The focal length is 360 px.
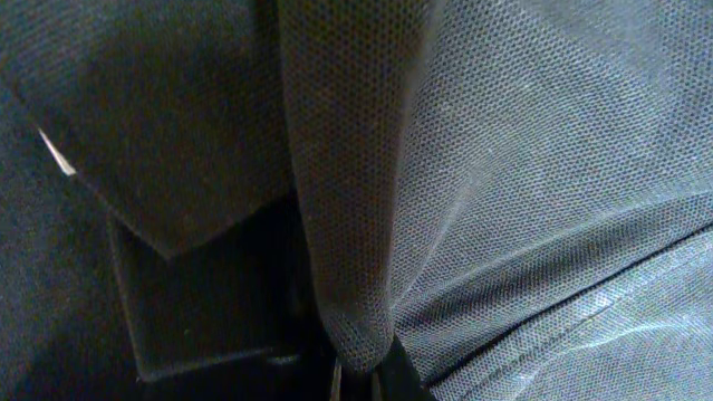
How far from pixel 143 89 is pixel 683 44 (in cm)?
12.0

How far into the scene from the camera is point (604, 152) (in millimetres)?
90

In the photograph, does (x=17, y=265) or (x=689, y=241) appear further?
(x=689, y=241)

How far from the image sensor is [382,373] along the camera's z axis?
0.205 ft

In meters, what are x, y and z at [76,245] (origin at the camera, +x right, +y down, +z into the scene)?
(-0.067, 0.011, 0.086)

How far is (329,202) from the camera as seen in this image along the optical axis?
0.075 meters

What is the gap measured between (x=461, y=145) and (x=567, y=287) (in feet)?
0.188

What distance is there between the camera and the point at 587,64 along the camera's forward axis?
0.268 ft

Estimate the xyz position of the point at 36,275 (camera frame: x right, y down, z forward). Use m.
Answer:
(-0.077, 0.018, 0.087)

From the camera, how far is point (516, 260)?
101mm

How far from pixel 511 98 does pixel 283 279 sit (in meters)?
0.069

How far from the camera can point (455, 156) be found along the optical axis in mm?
84

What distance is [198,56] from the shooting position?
0.237ft

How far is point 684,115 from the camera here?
8.9 cm

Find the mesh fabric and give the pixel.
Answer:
(502, 166)

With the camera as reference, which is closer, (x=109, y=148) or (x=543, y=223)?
(x=109, y=148)

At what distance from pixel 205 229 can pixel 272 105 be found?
0.105ft

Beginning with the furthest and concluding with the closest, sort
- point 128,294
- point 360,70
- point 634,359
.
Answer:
point 634,359, point 128,294, point 360,70
